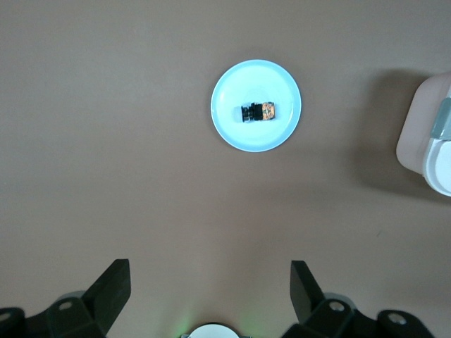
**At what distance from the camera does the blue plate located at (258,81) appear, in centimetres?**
56.2 cm.

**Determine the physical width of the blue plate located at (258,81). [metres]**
0.186 m.

